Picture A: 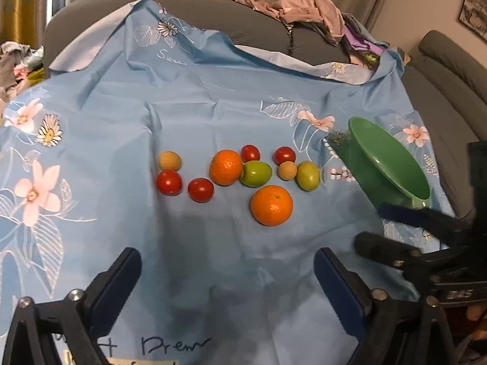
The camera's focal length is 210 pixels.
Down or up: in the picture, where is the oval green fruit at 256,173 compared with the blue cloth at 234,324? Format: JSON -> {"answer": "up"}
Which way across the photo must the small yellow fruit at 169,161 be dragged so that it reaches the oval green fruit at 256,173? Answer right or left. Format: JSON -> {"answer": "right"}
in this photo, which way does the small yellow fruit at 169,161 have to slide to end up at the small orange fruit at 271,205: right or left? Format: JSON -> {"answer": "right"}
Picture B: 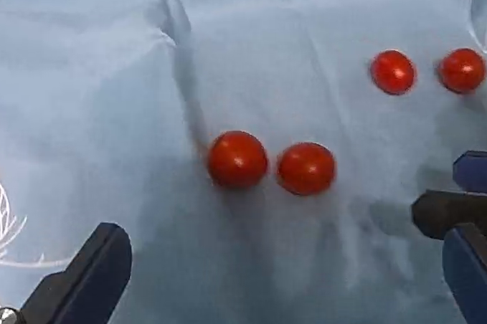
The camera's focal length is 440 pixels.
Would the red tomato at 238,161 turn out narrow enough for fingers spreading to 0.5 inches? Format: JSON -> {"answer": false}
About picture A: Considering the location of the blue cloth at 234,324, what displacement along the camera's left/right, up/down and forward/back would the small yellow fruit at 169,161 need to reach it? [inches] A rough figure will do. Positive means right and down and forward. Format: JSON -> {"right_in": 3, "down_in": 5, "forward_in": -4}
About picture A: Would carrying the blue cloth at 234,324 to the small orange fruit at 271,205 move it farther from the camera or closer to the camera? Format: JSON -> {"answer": "farther"}
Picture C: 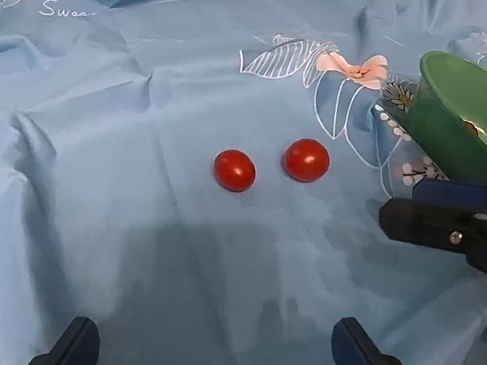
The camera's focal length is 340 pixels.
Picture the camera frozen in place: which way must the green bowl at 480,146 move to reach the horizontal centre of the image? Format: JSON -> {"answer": "left"}
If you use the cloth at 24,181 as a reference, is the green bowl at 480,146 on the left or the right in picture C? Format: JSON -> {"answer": "right"}
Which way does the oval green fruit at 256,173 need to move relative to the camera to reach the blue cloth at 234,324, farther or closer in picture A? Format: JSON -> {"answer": "closer"}
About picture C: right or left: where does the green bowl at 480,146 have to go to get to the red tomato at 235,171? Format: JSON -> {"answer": "left"}
